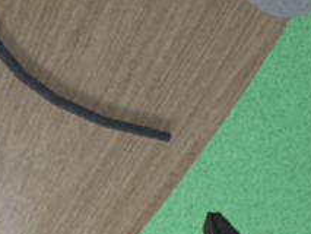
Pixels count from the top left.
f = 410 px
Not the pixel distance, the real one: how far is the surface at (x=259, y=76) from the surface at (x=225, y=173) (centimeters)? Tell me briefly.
About 8.1 cm.

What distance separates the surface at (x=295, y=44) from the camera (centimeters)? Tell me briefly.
Looks like 26.2 cm.

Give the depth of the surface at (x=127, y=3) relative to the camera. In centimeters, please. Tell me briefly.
That's 21.3 cm.

